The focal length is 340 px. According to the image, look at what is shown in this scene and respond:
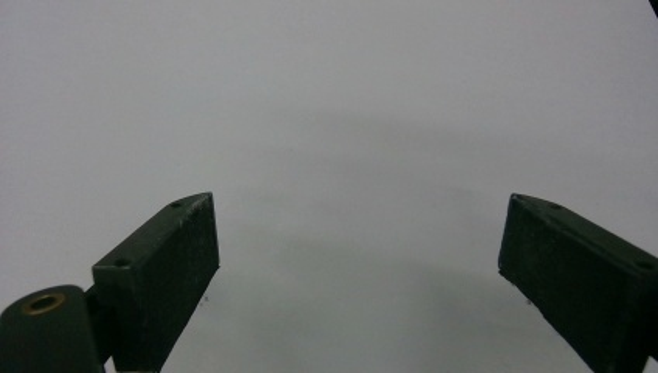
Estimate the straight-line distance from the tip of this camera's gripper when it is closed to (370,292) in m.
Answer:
0.031

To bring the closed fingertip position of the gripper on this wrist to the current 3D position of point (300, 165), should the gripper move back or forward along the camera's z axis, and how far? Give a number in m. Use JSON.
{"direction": "forward", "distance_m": 0.034}

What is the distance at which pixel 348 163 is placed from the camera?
14.6 cm

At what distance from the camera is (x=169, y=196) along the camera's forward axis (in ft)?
0.455

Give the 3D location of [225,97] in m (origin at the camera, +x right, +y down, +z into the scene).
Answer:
(-0.052, -0.045, 0.170)

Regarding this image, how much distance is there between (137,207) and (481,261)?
0.135m

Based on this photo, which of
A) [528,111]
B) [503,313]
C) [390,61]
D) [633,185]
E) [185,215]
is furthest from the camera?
[390,61]

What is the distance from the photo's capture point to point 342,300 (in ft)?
0.377

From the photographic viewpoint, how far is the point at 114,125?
16.1cm

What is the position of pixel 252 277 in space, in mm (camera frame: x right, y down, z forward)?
(-27, 32, 120)

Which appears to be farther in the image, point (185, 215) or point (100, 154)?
point (100, 154)

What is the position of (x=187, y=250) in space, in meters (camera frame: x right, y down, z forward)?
(-0.031, 0.014, 0.074)

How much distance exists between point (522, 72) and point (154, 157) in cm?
18.8

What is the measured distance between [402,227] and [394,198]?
13mm

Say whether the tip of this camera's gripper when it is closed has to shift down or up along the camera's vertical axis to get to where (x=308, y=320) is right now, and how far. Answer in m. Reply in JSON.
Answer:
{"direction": "down", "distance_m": 0.038}

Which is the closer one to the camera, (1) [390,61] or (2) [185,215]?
(2) [185,215]

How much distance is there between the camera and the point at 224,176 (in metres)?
0.144

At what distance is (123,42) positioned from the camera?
197 millimetres

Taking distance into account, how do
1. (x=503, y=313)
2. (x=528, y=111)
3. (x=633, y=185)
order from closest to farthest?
(x=503, y=313)
(x=633, y=185)
(x=528, y=111)

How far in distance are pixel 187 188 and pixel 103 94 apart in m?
0.082

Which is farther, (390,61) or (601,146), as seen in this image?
(390,61)

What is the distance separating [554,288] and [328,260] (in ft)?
0.229

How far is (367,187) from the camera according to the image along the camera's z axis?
13.9cm

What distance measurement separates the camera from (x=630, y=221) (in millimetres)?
129

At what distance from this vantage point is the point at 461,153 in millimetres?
148

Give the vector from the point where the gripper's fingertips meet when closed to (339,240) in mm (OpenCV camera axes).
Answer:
(-5, 14, 15)

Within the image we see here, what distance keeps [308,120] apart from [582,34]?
6.68 inches
